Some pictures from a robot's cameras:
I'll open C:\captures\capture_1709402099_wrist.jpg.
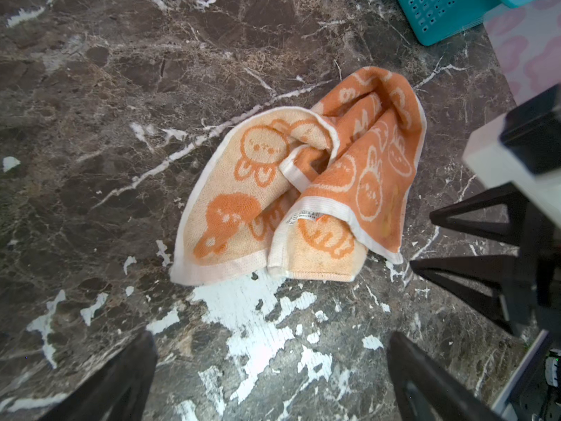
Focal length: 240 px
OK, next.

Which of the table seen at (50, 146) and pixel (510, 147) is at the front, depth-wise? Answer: pixel (510, 147)
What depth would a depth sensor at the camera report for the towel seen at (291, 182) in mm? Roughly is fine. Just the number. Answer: 219
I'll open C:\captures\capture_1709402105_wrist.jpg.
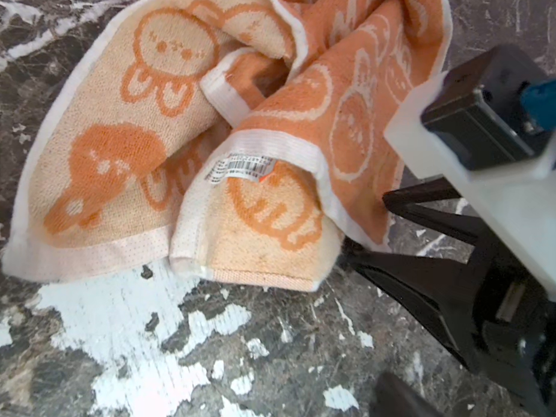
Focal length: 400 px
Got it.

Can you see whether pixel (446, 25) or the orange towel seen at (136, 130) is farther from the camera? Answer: pixel (446, 25)
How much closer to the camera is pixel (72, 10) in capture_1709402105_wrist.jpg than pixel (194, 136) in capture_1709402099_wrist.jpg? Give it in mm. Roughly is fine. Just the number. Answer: 29
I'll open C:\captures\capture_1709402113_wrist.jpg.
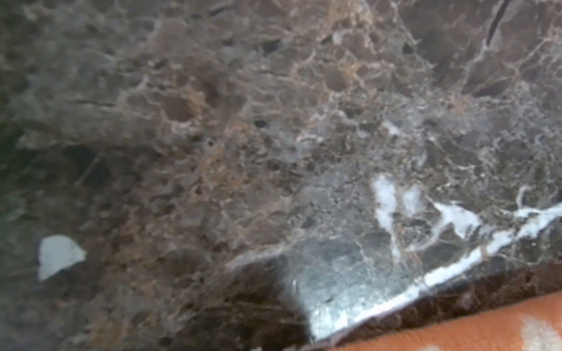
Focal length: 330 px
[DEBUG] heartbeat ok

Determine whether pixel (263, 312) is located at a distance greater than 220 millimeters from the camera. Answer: No.
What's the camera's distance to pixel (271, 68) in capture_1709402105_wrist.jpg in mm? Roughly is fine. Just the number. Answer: 220
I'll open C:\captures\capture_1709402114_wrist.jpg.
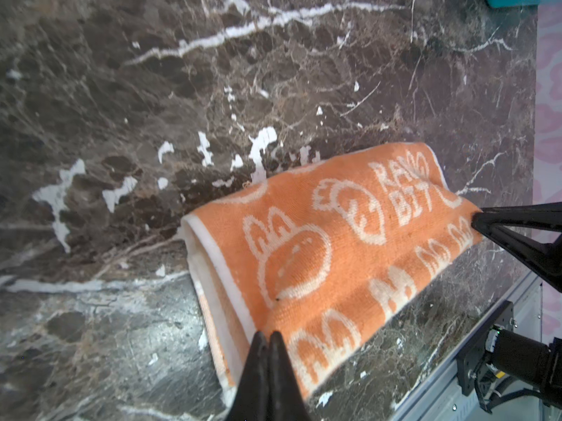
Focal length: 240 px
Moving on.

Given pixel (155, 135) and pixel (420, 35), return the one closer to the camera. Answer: pixel (155, 135)
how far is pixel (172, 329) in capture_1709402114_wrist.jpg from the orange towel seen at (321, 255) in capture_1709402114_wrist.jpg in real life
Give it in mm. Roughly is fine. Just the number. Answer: 107
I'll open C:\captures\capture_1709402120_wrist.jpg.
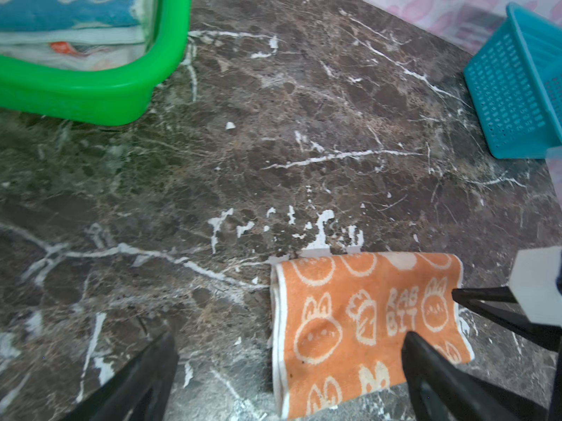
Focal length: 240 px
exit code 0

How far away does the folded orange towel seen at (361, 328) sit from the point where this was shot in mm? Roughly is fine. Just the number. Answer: 249
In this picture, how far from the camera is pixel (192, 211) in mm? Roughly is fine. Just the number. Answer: 231
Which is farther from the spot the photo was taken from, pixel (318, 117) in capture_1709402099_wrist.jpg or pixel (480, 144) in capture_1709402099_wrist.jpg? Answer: pixel (318, 117) in capture_1709402099_wrist.jpg
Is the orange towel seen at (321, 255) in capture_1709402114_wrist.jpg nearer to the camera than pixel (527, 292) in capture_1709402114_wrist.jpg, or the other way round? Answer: orange towel seen at (321, 255) in capture_1709402114_wrist.jpg
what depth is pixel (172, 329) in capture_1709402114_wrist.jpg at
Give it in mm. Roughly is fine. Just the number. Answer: 149
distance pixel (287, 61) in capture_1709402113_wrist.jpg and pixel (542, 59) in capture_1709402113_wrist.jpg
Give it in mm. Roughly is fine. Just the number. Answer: 86
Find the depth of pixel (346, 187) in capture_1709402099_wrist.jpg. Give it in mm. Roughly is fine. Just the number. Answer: 206
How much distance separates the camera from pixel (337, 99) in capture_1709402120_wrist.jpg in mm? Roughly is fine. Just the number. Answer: 339
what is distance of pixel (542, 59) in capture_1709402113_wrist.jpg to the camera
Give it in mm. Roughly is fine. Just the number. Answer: 101
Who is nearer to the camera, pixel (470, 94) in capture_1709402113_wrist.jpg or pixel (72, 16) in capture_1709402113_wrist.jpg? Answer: pixel (72, 16) in capture_1709402113_wrist.jpg
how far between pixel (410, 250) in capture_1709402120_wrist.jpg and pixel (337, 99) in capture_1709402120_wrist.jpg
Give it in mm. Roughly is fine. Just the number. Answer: 224
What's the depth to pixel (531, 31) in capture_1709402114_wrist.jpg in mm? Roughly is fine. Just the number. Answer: 454
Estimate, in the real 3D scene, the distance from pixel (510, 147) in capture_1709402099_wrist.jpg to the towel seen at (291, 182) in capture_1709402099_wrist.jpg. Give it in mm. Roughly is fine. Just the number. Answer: 143
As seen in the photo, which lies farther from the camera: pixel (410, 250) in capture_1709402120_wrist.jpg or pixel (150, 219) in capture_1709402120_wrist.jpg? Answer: pixel (410, 250) in capture_1709402120_wrist.jpg
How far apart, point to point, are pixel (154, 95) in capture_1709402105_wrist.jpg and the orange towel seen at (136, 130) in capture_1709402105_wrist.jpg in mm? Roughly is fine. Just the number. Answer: 22
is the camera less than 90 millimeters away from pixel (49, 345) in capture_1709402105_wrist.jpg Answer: No.
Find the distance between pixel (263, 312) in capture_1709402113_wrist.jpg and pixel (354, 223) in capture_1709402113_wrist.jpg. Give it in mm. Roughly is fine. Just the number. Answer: 35
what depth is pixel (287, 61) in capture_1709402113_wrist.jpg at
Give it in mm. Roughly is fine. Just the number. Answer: 83
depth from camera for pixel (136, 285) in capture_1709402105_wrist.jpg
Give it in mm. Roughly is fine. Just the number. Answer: 199
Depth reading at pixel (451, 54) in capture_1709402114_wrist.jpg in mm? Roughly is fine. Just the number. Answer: 312
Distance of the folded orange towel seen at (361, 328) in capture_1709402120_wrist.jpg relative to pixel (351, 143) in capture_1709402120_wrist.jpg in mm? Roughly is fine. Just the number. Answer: 220
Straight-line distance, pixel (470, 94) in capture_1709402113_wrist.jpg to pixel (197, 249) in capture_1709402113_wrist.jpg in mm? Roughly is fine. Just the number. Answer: 90
